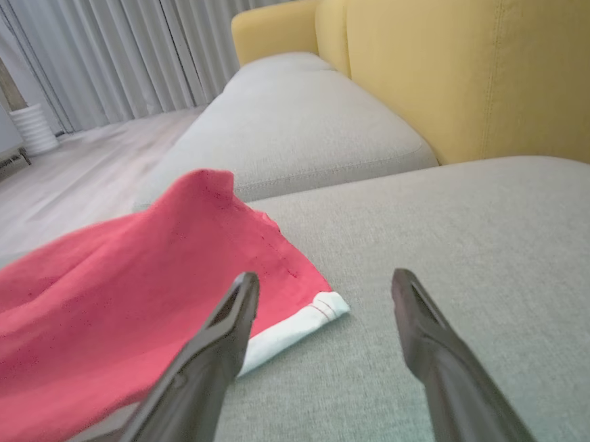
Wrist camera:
Between point (296,407) and point (398,19), what's closest to the camera? Tell me briefly. Answer: That would be point (296,407).
Hey, which is nearer the camera, the shorts near (91,322) or point (185,52)? Tell me briefly. Answer: It looks like the shorts near (91,322) is nearer.
what is distance of point (273,307) to the camera
Answer in millimeters. Tell me briefly. Answer: Point (273,307) sits about 213 millimeters away.
What is the depth value of point (169,90) (millimeters)? Tell me briefly. Answer: I'd estimate 3439 millimeters.
nearer the camera? point (535,42) or point (54,120)
Tell me briefly. Answer: It's point (535,42).
Can you estimate how far point (535,42) is from point (185,52) (millimeters)? Tell me briefly. Answer: Around 3421 millimeters.
I want to know how far the shorts near (91,322) is from point (169,90). Answer in millimeters. Tell me briefly. Answer: Approximately 3681 millimeters.
